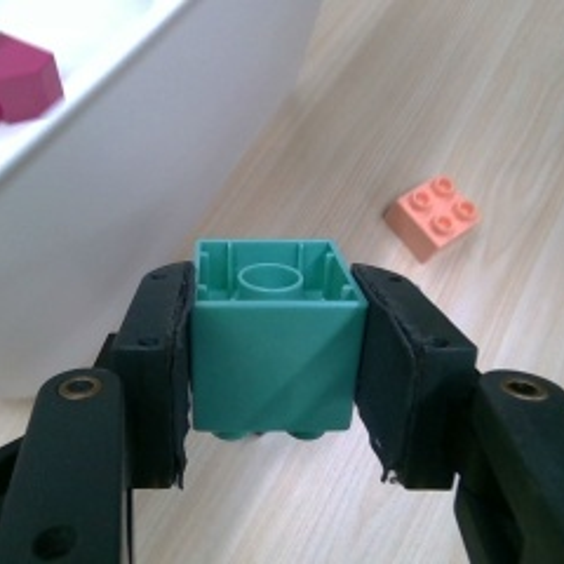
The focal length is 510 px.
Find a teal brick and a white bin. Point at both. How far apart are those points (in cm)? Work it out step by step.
Teal brick: pixel (271, 339), depth ~ 8.6 cm
White bin: pixel (83, 271), depth ~ 15.6 cm
Gap across the image ~ 5.3 cm
Depth gap = 15.6 - 8.6 = 7.0 cm
Distance = sqrt(gap across the image**2 + depth gap**2) = sqrt(5.3**2 + 7.0**2) = 8.8 cm
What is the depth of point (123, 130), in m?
0.127
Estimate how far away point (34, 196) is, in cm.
10.8
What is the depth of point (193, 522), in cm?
20.3
